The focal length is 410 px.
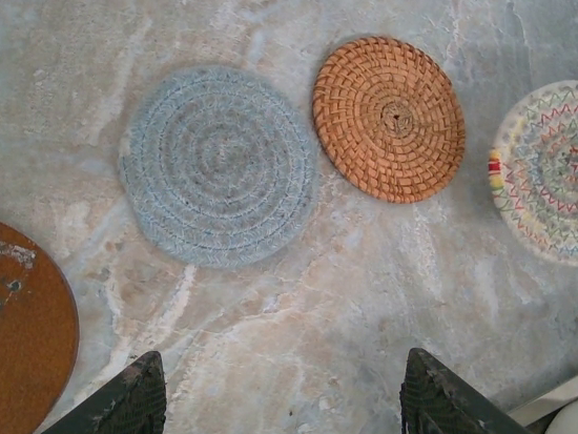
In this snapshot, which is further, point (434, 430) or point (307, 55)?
point (307, 55)

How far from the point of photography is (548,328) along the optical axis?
27.4cm

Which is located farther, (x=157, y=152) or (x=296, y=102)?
(x=296, y=102)

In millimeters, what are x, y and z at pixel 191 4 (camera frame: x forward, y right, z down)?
(233, -55, -119)

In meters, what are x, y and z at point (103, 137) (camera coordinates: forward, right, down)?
(0.203, -0.092, -0.040)

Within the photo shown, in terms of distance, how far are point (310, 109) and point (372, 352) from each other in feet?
0.472

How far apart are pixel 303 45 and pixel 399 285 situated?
0.155 m

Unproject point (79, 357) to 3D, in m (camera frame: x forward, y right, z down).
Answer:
(0.180, -0.095, 0.064)

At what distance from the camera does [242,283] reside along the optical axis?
0.694 feet

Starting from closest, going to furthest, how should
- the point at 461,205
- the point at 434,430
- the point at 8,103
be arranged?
the point at 434,430 → the point at 8,103 → the point at 461,205

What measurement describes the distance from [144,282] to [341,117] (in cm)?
14.3

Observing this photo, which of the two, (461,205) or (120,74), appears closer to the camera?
(120,74)

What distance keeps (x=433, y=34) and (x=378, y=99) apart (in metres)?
0.078

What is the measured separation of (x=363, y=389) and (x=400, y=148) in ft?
0.467

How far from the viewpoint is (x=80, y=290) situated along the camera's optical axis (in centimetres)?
18.6

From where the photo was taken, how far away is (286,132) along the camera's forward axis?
230 mm

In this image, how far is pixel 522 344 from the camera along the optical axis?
0.867 feet

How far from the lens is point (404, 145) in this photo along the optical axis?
25.7 centimetres

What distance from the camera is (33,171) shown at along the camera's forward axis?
0.621 feet

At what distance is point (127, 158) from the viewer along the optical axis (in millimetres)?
199

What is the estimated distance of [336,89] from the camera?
24.7 centimetres

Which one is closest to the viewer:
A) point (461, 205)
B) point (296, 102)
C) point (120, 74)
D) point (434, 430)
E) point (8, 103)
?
point (434, 430)

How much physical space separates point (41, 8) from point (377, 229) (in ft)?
0.699
